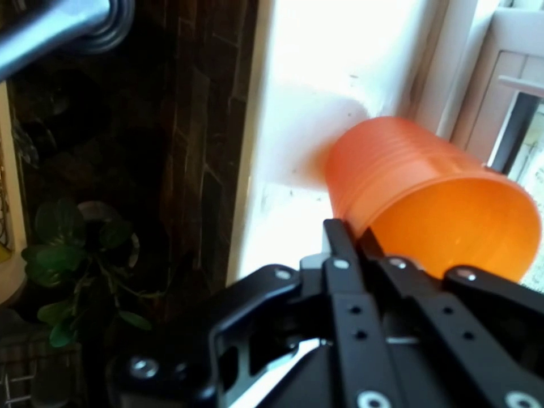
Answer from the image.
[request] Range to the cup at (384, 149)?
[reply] around 17.6cm
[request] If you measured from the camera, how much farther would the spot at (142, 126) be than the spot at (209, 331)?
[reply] around 35.1cm
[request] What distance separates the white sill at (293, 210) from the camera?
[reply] around 23.1cm
